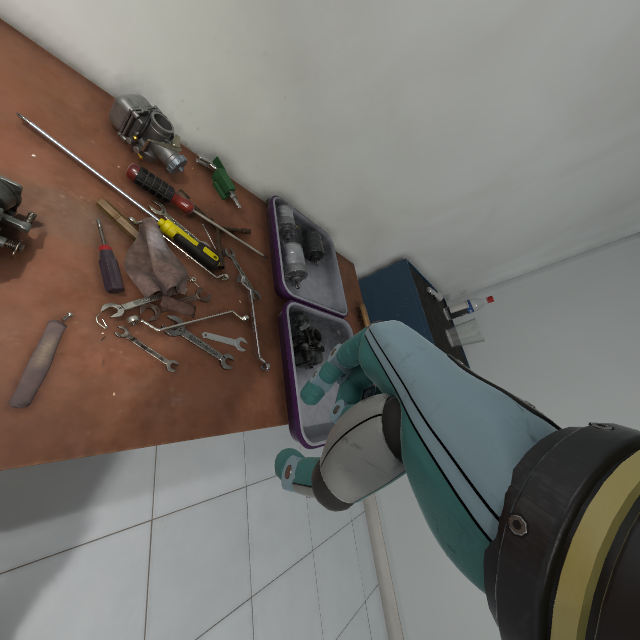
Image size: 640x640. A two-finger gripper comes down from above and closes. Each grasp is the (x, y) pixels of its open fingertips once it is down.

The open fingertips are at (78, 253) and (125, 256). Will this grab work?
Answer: Yes

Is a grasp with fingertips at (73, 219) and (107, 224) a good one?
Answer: No

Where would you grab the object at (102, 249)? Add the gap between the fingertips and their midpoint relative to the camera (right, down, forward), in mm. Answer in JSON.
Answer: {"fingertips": [[85, 253], [118, 255]], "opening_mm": 39, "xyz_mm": [-314, -95, 378]}

